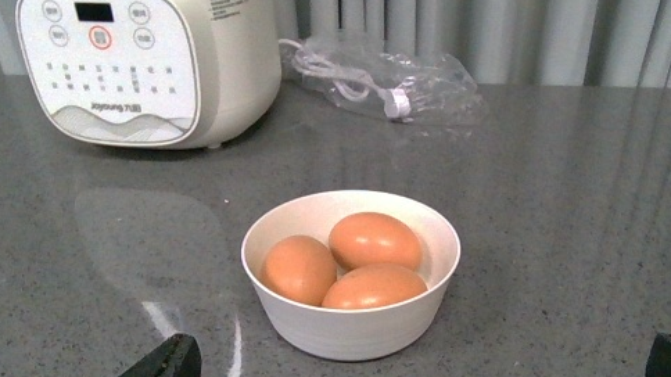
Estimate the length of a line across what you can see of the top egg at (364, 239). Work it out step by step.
Actual span ≈ 5.4 cm
Opposite edges: (329, 239), (419, 241)
Span in the image = √((419 - 329)² + (241 - 239)²) = 90 px
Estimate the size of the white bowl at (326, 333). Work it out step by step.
Actual span ≈ 10.9 cm
Opposite edges: (248, 275), (451, 275)
Span in the image = 451 - 248 = 203 px
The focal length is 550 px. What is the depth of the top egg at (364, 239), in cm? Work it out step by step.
Distance = focal length · actual span / span in the image = 550 · 5.4 / 90 = 33.0 cm
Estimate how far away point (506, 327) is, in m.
0.313
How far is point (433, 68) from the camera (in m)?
0.584
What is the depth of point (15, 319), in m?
0.319
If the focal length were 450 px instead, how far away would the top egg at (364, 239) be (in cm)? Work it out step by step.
Distance = focal length · actual span / span in the image = 450 · 5.4 / 90 = 27.0 cm
